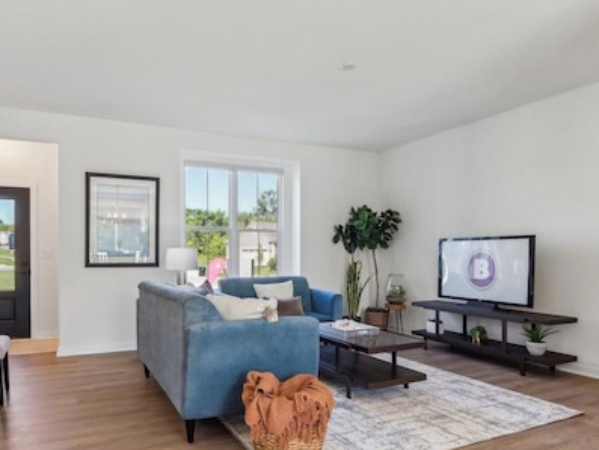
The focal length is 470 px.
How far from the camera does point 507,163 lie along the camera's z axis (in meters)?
5.04

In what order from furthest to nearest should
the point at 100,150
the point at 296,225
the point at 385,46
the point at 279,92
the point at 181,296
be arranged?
the point at 296,225 → the point at 100,150 → the point at 279,92 → the point at 385,46 → the point at 181,296

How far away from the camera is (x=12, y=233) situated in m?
6.07

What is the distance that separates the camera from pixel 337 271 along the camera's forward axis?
21.9 feet

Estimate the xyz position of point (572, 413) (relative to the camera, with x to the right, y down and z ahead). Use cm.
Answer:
(185, 128, 316)

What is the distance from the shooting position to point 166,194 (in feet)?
18.3

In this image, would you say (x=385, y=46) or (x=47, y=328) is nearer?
(x=385, y=46)

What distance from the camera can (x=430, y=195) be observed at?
6072 mm

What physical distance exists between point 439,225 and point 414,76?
2391 millimetres

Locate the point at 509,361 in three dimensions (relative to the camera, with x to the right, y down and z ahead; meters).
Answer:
(2.04, 1.34, 4.56)

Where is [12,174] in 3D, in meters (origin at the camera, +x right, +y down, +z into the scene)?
(-3.70, -0.64, 6.08)

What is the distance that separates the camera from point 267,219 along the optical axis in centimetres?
650

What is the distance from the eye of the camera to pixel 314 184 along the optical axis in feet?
21.5

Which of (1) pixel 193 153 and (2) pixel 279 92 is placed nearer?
(2) pixel 279 92

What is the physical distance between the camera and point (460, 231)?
18.3ft

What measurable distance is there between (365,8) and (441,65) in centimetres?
114

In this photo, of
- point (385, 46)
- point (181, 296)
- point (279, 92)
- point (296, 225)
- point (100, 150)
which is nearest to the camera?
point (181, 296)

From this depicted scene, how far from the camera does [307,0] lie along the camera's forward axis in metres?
2.83

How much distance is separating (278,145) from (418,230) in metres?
2.17

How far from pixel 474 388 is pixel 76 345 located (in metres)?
4.01

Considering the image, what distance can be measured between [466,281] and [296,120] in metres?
2.56

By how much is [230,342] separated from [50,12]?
2.28m

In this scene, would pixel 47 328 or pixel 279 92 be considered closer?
pixel 279 92
